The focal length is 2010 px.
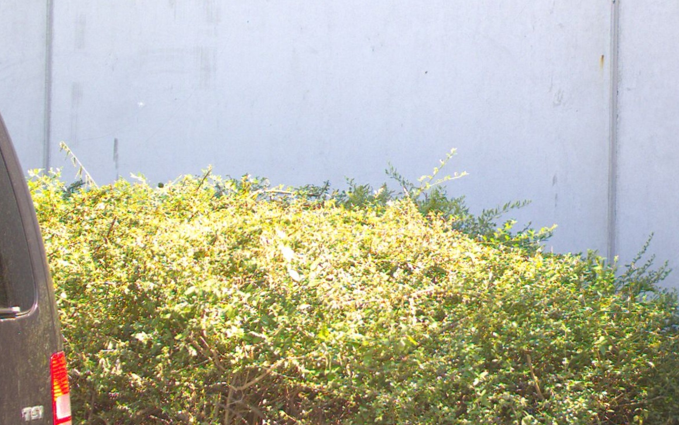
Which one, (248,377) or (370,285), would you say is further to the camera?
(370,285)

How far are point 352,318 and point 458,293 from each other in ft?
1.46

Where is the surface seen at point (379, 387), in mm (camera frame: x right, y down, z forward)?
(100, 431, 4996)

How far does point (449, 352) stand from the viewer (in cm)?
528

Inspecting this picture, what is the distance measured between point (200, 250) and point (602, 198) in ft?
6.20

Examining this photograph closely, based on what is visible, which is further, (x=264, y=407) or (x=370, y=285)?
(x=370, y=285)

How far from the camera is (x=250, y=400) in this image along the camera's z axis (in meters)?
5.08

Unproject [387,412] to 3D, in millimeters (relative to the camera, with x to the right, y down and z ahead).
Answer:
(117, 487, 4926)

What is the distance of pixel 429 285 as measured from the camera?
5.46 metres

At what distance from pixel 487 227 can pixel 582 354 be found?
8.31 ft

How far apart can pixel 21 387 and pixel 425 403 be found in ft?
3.68

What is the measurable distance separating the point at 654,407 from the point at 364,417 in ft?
3.51

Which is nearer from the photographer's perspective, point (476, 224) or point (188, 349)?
point (188, 349)

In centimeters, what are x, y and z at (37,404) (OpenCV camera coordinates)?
(-64, 40, 431)

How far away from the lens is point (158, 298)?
17.4 ft

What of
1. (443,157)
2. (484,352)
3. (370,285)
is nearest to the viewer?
(484,352)

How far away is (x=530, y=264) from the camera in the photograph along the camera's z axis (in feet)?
20.3

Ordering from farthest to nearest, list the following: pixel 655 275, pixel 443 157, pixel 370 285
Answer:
pixel 443 157
pixel 655 275
pixel 370 285

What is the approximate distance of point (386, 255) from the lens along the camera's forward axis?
19.9ft

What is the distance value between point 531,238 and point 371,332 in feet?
8.25

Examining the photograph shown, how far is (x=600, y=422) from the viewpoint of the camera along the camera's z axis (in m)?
5.25

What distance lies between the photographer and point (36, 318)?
15.0 feet

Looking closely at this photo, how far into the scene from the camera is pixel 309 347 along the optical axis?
509cm
